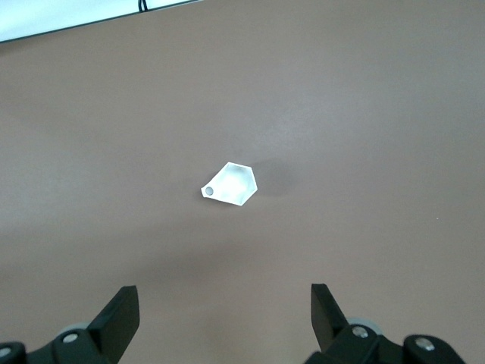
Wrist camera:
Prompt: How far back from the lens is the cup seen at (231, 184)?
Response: Approximately 63.0 cm.

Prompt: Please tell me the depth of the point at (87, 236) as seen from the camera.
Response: Approximately 67.5 cm.

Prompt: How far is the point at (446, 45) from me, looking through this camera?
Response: Approximately 62.4 cm.

